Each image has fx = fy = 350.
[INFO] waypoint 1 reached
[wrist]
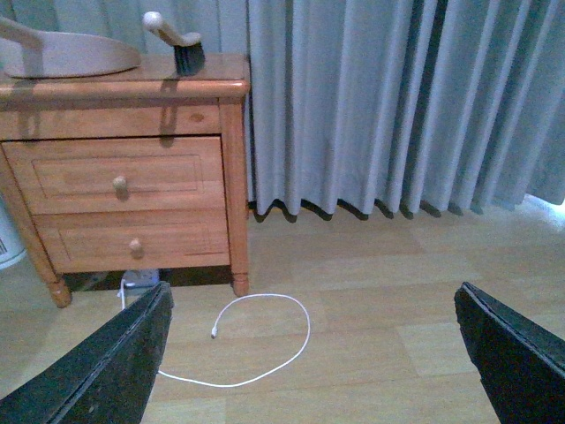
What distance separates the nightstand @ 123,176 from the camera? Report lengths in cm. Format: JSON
{"value_cm": 67.5}
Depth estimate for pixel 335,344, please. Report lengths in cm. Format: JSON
{"value_cm": 79.1}
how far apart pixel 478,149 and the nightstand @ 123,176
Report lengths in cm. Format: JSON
{"value_cm": 93.7}
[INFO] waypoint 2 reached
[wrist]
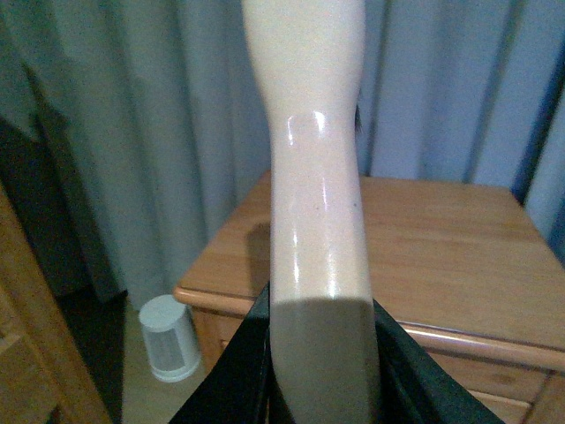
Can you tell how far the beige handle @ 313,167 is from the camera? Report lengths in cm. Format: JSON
{"value_cm": 8.5}
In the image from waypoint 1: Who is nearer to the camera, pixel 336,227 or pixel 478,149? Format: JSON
{"value": "pixel 478,149"}
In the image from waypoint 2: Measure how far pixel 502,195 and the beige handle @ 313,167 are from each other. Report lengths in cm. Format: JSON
{"value_cm": 66.1}
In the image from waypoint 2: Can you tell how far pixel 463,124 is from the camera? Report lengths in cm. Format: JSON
{"value_cm": 63.2}
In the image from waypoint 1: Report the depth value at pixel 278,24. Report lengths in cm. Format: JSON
{"value_cm": 85.2}
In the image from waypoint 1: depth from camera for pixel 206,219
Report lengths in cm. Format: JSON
{"value_cm": 73.7}
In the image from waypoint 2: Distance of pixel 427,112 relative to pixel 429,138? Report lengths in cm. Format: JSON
{"value_cm": 5.0}
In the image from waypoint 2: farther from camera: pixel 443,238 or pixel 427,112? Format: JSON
{"value": "pixel 427,112"}
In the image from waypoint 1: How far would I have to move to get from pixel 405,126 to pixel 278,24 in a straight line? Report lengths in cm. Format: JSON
{"value_cm": 42.1}
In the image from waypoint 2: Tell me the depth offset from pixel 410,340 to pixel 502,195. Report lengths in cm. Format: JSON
{"value_cm": 54.6}
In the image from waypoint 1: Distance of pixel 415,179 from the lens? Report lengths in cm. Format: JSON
{"value_cm": 103.9}
